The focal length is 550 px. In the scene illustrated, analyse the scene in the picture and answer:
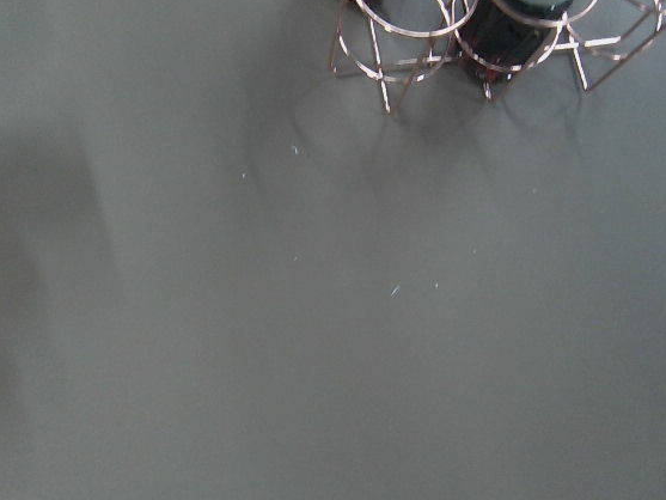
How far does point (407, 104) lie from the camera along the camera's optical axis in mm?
495

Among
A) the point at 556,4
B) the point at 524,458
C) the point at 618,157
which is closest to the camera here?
the point at 556,4

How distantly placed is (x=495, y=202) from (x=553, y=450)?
0.21 m

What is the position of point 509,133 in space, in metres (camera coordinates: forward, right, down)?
(0.501, 0.159, -0.105)

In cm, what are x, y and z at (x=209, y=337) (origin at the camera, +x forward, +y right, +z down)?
(42.6, -9.5, 6.8)

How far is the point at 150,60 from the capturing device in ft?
1.54

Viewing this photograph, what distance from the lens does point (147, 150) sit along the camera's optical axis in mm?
452

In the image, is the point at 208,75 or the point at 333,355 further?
the point at 208,75

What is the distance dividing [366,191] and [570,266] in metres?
0.19

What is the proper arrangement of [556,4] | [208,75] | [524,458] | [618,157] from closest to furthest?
[556,4] < [524,458] < [208,75] < [618,157]

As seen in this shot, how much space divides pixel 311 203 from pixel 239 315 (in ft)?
0.36

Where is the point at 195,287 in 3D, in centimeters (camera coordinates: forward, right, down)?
(43.3, -10.8, 2.9)

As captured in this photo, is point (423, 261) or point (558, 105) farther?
point (558, 105)

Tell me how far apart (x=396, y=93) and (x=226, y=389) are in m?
0.29

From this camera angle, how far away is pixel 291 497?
16.12 inches

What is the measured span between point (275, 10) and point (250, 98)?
0.09 meters

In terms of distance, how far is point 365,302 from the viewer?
45.0 cm

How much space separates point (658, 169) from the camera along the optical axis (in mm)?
513

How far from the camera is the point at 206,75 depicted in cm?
47.4

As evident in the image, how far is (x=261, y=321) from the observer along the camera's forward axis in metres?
0.43

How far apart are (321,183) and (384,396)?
7.11 inches

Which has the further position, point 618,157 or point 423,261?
point 618,157

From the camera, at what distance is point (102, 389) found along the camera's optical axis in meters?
0.41
